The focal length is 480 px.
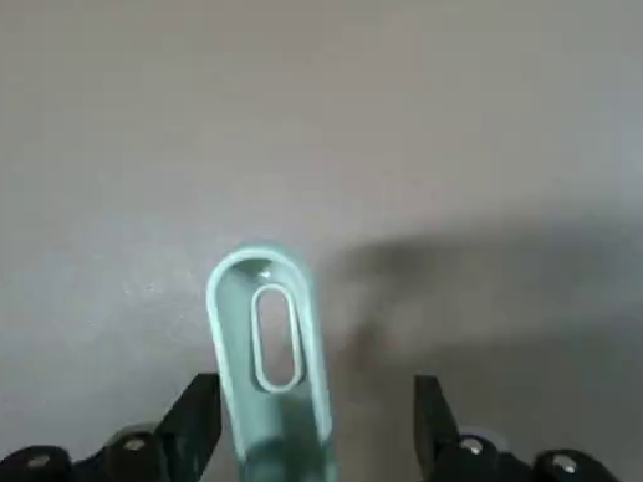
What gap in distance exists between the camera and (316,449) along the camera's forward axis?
0.149 meters

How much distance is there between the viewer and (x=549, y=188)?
8.84 inches

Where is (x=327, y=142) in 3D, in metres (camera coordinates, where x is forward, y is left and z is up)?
(0.238, -0.003, 0.049)

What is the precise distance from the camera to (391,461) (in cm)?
22.3

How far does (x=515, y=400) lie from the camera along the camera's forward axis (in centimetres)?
21.9

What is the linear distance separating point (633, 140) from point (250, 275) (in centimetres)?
19.6

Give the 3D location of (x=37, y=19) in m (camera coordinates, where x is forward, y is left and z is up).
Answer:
(0.260, 0.150, 0.118)

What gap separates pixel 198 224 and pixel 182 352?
6.3 centimetres

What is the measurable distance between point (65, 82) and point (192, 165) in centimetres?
8.3

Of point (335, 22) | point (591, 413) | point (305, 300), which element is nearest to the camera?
point (305, 300)

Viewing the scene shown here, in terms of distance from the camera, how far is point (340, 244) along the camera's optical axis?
0.233 meters

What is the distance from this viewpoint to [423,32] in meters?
0.237

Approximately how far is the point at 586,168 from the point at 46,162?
0.883 feet

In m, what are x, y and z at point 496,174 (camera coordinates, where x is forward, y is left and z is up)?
(0.228, -0.084, 0.032)

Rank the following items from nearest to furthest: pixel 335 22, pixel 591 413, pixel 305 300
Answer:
pixel 305 300, pixel 591 413, pixel 335 22

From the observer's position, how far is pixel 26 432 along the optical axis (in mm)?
242

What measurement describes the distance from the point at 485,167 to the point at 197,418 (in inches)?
6.75

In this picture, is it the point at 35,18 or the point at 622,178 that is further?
the point at 35,18

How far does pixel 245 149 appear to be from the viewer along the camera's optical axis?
9.53 inches

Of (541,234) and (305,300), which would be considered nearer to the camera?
(305,300)

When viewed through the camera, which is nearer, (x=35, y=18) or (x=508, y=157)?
(x=508, y=157)

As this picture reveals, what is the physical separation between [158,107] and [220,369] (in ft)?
0.531

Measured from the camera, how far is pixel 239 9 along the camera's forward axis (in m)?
0.248
